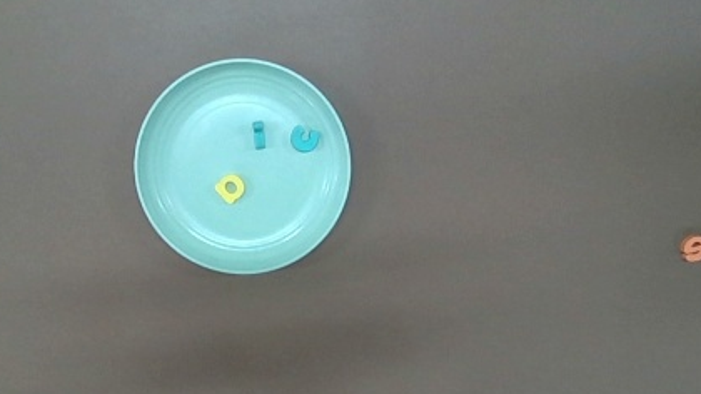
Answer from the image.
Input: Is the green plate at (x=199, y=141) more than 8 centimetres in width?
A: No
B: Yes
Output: B
